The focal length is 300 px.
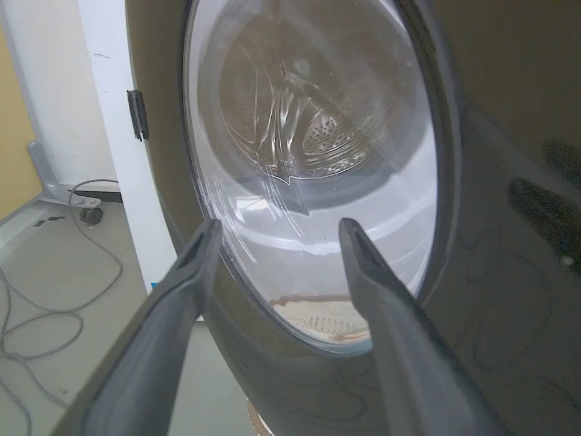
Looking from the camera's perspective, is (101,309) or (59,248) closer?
(101,309)

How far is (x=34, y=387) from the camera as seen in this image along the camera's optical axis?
0.529 m

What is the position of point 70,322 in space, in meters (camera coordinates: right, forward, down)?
(-0.498, 0.652, 0.237)

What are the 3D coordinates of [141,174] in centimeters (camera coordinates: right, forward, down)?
(-22.9, 44.6, -6.6)

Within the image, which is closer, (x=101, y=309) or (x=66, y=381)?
(x=66, y=381)

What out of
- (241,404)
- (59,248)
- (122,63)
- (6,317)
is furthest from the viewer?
(59,248)

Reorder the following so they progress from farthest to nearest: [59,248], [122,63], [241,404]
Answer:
[59,248]
[241,404]
[122,63]

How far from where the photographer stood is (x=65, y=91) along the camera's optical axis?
848 mm

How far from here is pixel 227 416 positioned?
0.509 metres

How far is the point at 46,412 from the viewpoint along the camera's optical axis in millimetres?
496

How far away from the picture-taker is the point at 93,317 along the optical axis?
66.8cm

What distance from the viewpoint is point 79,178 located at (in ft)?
3.334

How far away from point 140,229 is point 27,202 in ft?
2.298

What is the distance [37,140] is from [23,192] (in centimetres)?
16.8

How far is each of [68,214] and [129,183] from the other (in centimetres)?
75.7

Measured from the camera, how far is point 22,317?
65.4 centimetres

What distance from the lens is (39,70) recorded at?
0.810 meters

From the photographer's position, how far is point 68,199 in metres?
0.978

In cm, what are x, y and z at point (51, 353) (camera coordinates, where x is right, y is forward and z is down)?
(-49.0, 58.6, 27.9)

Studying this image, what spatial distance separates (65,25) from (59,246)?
0.627 metres

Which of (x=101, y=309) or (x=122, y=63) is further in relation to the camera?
(x=101, y=309)

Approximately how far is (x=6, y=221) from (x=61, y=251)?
189 millimetres

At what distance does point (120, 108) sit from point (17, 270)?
705 mm
